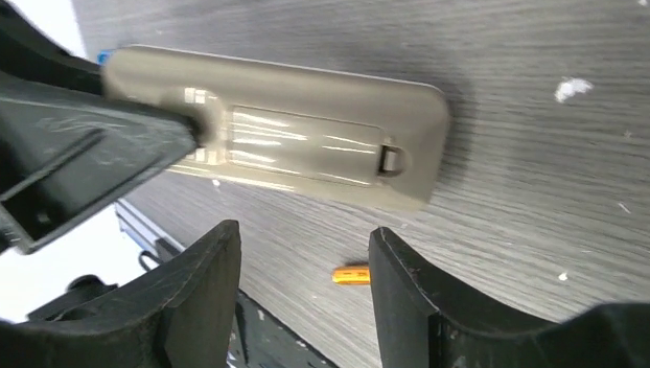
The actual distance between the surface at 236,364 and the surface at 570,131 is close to 40.4 centimeters.
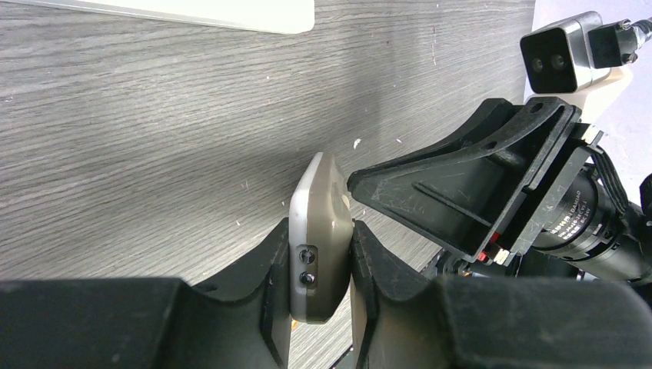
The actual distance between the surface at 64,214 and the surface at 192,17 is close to 9.5 centimeters.
